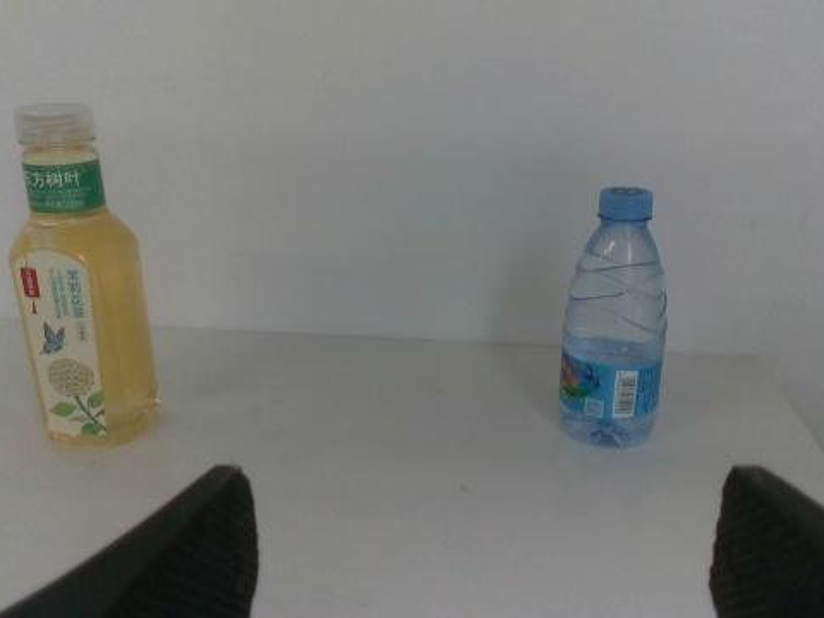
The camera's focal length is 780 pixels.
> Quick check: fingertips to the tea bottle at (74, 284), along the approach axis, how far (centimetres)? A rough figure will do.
32 centimetres.
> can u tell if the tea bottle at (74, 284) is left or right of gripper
Left.
